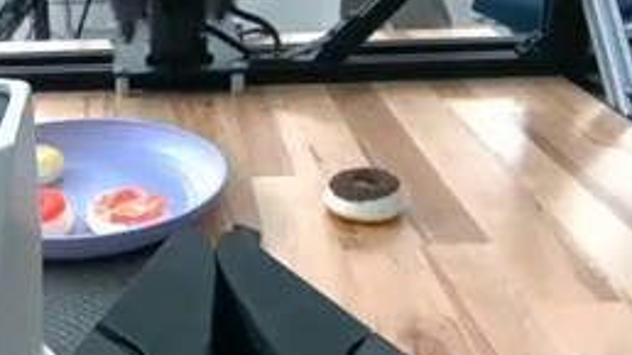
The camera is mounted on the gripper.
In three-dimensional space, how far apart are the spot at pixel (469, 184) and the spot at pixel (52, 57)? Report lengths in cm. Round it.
42 centimeters
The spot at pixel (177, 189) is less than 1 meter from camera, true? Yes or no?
Yes
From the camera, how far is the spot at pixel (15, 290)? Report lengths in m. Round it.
0.29 meters
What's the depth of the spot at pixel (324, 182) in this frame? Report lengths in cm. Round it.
56 centimeters
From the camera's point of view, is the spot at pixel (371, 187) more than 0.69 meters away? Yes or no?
No
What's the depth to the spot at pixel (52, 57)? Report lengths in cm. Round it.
75 centimeters
